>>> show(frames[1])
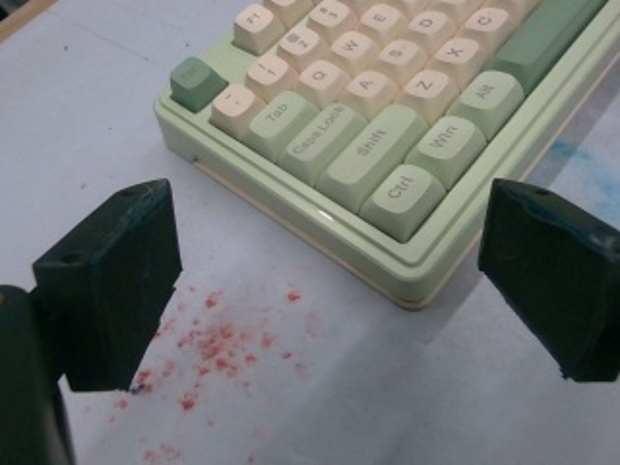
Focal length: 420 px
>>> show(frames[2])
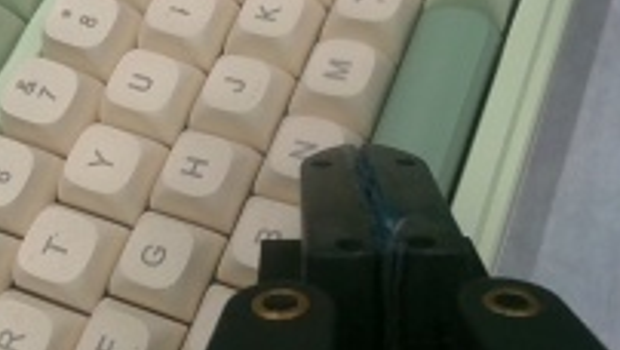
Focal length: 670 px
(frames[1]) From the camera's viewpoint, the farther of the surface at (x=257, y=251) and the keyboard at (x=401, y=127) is the surface at (x=257, y=251).
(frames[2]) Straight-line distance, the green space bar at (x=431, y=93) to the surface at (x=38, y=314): 3.3 in.
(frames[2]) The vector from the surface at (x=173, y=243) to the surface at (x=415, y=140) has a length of 2.0 in.
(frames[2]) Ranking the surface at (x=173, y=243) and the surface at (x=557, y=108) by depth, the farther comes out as the surface at (x=557, y=108).
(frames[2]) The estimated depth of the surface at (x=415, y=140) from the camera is 5.1 in.
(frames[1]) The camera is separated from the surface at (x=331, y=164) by 5.5 in.
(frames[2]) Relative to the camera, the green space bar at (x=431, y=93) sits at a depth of 5.2 in.
